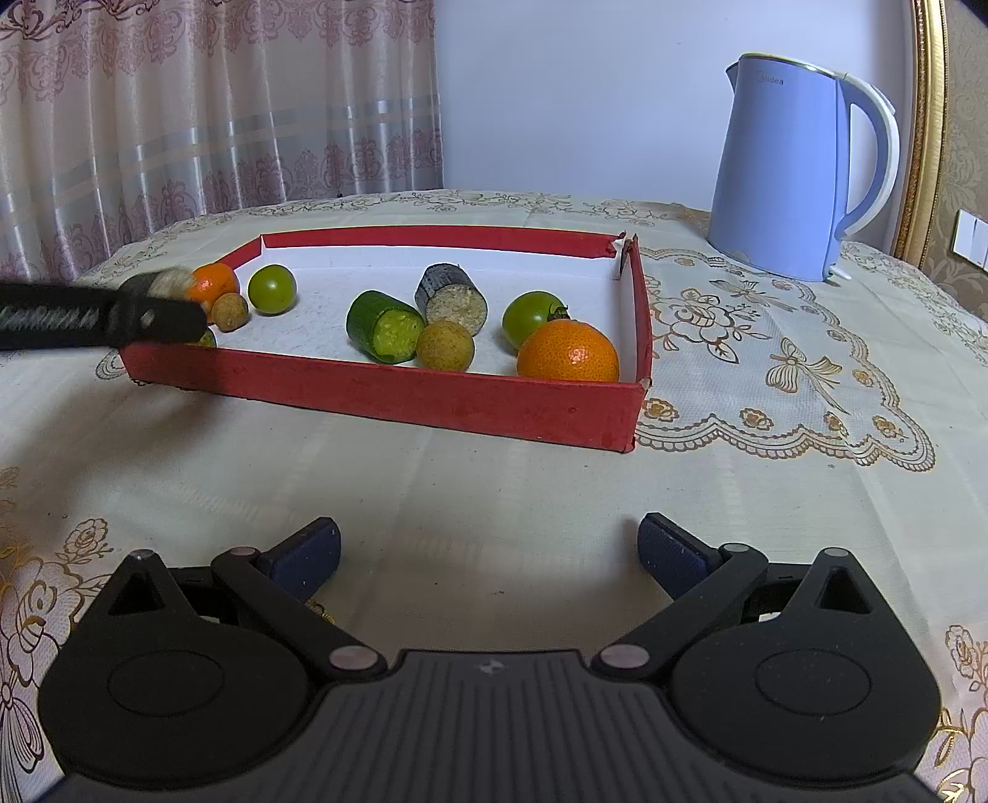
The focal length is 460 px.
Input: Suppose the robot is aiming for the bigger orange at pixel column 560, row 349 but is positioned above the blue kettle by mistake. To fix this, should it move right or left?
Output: Left
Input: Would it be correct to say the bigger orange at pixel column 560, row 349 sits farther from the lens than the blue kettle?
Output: No
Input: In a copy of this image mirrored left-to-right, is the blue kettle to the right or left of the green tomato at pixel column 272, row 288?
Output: Left
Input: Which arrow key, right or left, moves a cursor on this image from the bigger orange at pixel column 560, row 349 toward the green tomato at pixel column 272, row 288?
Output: Left
